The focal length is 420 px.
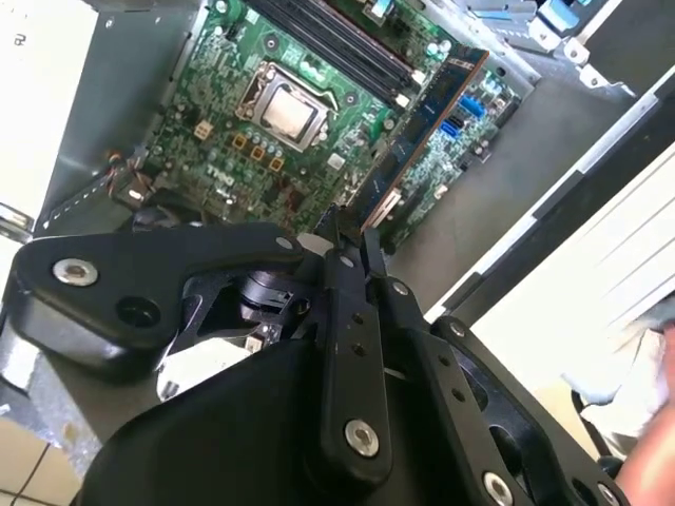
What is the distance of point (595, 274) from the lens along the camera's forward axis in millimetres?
458

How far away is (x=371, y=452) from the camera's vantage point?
6.1 cm

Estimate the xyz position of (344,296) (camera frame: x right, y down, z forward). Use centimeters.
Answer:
(0.2, 1.0, 9.8)

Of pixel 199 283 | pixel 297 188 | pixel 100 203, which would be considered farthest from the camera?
pixel 297 188

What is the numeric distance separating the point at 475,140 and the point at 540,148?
77mm

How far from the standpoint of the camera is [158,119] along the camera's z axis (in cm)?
36.2

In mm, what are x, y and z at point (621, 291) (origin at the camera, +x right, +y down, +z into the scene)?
(328, 45, 475)

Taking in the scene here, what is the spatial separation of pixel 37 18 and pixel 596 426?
1.096 metres

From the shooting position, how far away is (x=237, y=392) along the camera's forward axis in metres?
0.069

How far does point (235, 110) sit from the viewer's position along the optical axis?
0.350 meters

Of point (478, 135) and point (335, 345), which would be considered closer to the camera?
point (335, 345)

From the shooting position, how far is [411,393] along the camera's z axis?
85mm

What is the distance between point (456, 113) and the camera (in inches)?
13.77

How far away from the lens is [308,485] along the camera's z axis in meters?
0.060

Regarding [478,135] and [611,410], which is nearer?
[478,135]

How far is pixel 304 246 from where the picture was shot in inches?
5.00

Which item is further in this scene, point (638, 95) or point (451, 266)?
point (451, 266)

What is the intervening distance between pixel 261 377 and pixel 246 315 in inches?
1.30

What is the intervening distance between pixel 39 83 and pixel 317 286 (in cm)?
20.0

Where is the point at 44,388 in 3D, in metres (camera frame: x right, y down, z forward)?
(-0.046, 0.021, 0.065)

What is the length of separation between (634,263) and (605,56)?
0.329 m

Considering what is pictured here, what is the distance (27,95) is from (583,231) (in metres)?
0.304

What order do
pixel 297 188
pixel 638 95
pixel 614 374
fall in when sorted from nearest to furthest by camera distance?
pixel 638 95
pixel 297 188
pixel 614 374
